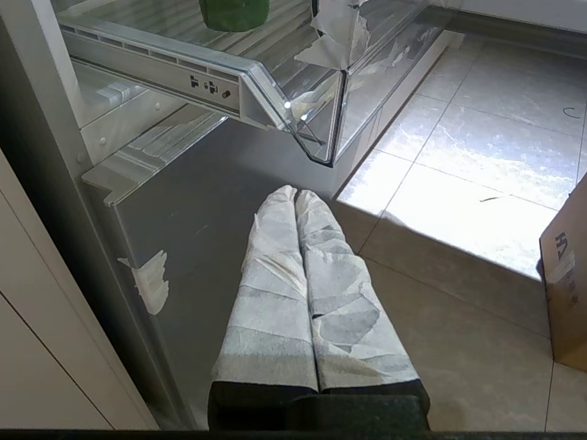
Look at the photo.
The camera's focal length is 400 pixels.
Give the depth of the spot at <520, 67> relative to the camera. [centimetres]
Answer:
~207.1 cm
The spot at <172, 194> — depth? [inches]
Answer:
~19.1 in
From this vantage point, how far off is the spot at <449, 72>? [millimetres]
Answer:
~2028 mm
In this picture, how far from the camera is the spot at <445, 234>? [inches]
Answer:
~53.9 in
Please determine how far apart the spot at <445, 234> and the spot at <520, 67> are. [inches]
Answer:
~48.8 in
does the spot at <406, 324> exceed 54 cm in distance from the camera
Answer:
yes
